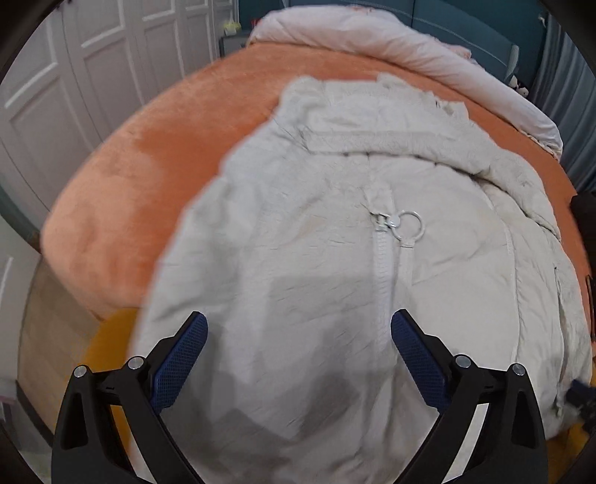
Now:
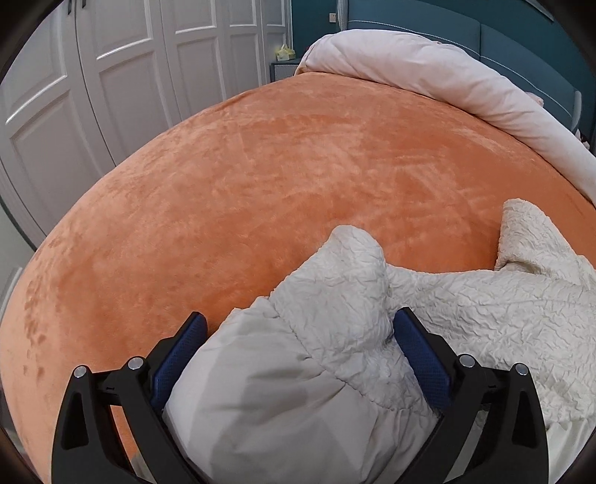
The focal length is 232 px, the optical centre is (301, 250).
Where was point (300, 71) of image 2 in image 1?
[251, 43]
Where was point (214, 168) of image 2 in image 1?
[222, 95]
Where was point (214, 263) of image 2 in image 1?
[238, 117]
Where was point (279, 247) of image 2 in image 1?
[263, 111]
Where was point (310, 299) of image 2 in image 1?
[279, 113]
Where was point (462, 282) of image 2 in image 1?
[338, 111]
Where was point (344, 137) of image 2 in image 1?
[287, 79]
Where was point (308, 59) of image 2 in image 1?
[257, 34]
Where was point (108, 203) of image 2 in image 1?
[158, 117]
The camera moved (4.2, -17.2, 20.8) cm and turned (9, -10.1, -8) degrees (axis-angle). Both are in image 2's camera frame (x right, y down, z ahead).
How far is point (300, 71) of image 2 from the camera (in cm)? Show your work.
Match in image 1: (251, 43)
Lens distortion: too large to triangulate
Depth by eye ≈ 69.3 cm
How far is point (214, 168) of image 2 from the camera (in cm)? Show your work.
Match in image 1: (222, 95)
Lens distortion: too large to triangulate
Depth by eye ≈ 21.4 cm
